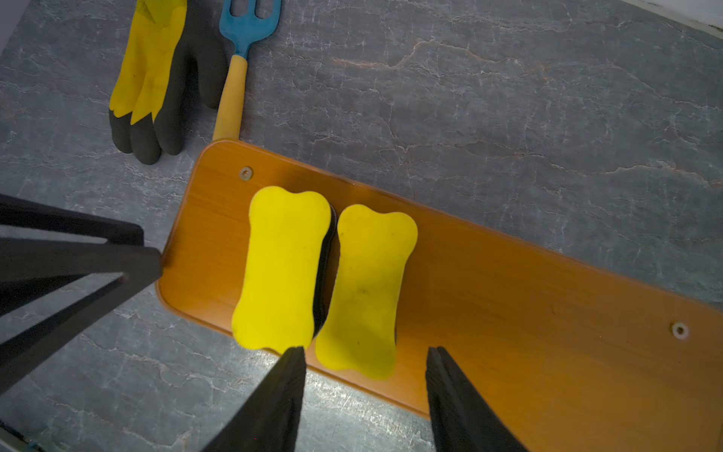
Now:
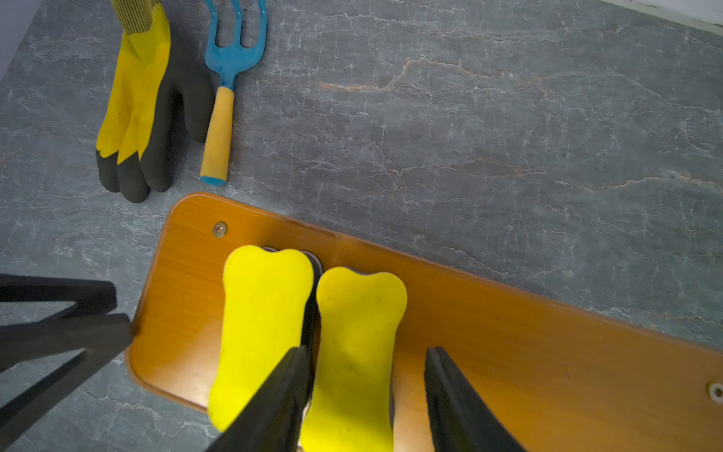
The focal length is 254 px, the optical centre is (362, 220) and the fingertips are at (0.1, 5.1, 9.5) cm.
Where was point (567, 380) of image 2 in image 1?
[552, 316]
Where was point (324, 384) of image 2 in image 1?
[340, 303]
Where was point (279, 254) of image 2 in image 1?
[301, 194]
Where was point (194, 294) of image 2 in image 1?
[221, 231]
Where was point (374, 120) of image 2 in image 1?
[382, 97]
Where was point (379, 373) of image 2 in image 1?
[388, 297]
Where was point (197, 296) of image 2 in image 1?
[224, 232]
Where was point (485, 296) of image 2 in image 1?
[485, 242]
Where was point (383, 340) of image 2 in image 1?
[394, 269]
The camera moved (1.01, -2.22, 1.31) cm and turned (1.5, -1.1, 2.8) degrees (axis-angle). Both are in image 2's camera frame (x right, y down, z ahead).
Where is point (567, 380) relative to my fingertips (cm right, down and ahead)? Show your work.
Match in image 1: (552, 316)
Lens distortion: small
Without the rotation = (552, 316) rotated by (-1.5, 1.1, -2.8) degrees = (566, 315)
Parallax in y = 315 - 380 = -65 px
Pixels from centre = 315 - 220 = 95 px
Depth = (focal length * move down - pixels from centre * move ahead) / parallax = (254 * (-2.22) - 95 * 1.31) / (-65) = (-563.88 - 124.45) / (-65) = -688.33 / (-65) = 10.6 cm
Right of the camera ≈ 8.6 cm
Down from the camera ≈ 6.3 cm
Offset = (right, down, depth) - fingertips = (8.6, 6.3, 10.6) - (0.1, 5.1, 9.5) = (8.5, 1.2, 1.1) cm
Would closing now pinch that exact spot? no
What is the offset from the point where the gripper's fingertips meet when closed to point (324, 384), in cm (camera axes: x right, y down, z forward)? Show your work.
Match in image 1: (340, 303)
Lens distortion: small
Without the rotation = (340, 303) rotated by (-1.5, 1.1, -2.8) degrees = (349, 311)
Parallax in y = 311 - 384 = -73 px
Pixels from centre = 311 - 220 = 91 px
Depth = (focal length * move down - pixels from centre * move ahead) / parallax = (254 * (-2.22) - 91 * 1.31) / (-73) = (-563.88 - 119.21) / (-73) = -683.09 / (-73) = 9.4 cm
Right of the camera ≈ -1.4 cm
Down from the camera ≈ 5.7 cm
Offset = (right, down, depth) - fingertips = (-1.4, 5.7, 9.4) - (0.1, 5.1, 9.5) = (-1.5, 0.6, -0.1) cm
Would closing now pinch that exact spot? yes
